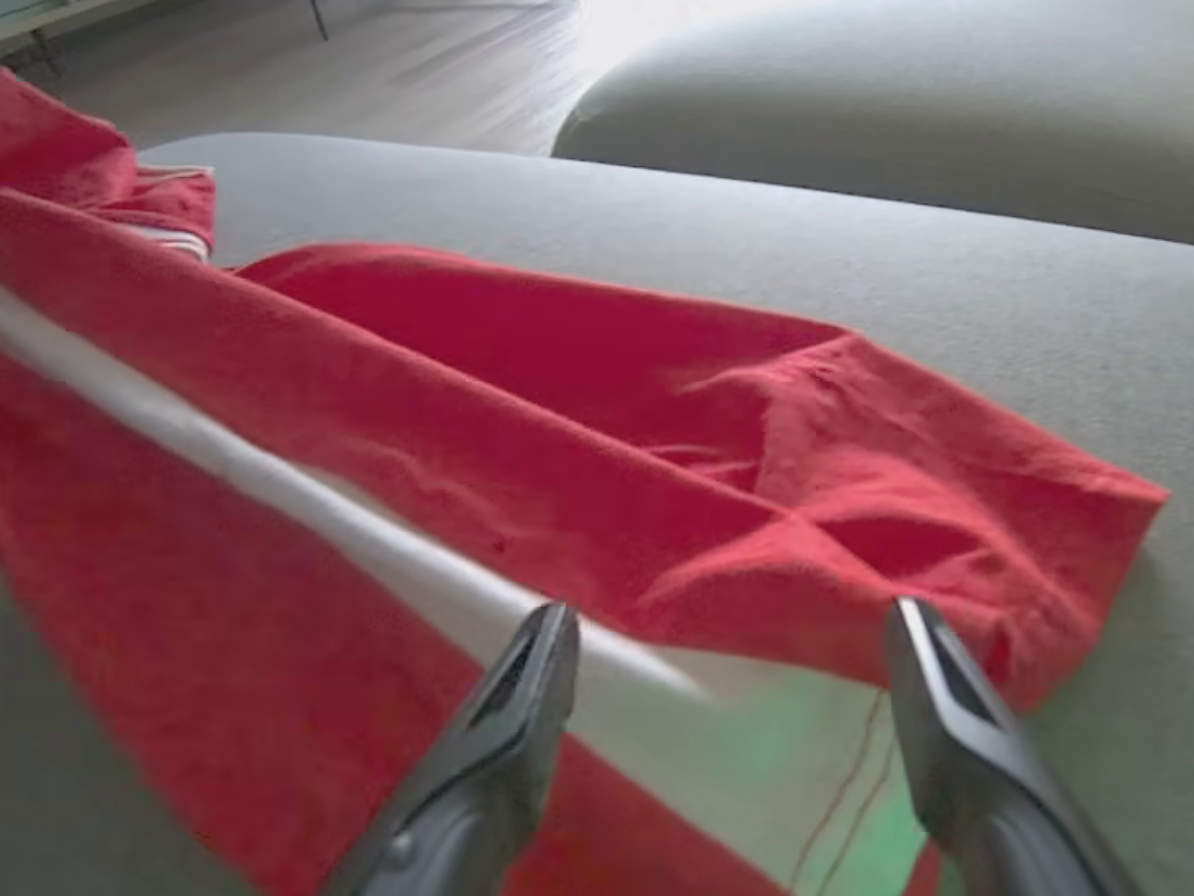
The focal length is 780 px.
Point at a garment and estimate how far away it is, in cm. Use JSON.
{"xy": [497, 465], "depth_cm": 18.9}
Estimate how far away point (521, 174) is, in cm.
40.7
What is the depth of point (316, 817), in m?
0.153
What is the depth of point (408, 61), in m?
1.792
